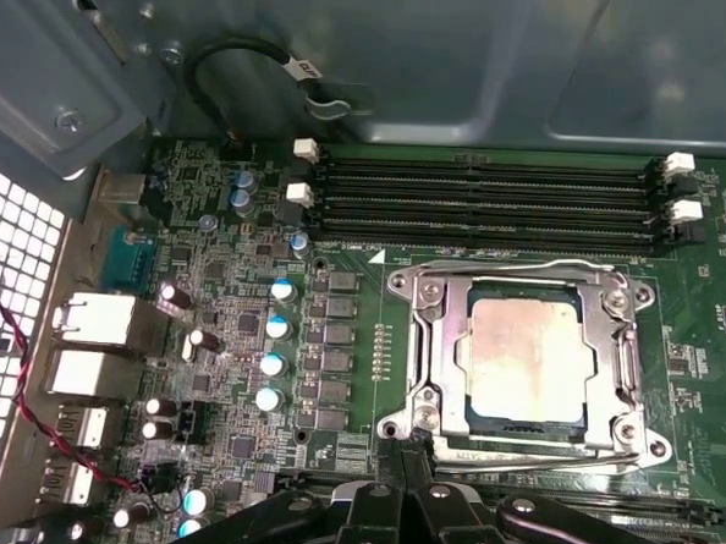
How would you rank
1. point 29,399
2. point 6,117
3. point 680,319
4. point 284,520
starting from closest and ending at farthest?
point 284,520
point 6,117
point 29,399
point 680,319

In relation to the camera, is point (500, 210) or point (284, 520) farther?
point (500, 210)

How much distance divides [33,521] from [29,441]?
26 millimetres

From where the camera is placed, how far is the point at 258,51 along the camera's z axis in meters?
0.167

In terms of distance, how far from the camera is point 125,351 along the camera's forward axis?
0.581ft

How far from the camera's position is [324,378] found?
183 mm

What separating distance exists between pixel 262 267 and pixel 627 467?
15.6 centimetres

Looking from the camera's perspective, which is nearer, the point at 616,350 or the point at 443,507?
the point at 443,507

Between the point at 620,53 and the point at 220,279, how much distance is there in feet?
0.552

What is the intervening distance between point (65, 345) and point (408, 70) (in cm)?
15.6

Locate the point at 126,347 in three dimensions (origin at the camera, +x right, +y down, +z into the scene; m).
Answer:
(-0.083, 0.027, 0.171)

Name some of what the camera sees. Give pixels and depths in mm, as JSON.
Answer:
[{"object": "cpu", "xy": [524, 360], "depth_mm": 175}]

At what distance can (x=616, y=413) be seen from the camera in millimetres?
170

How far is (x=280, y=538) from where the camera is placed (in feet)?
0.312

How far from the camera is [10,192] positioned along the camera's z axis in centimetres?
14.7

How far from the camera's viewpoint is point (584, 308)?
0.593 feet

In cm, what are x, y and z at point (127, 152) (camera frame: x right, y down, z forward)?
(-9.7, -4.9, 19.9)

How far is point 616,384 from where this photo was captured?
6.79 inches
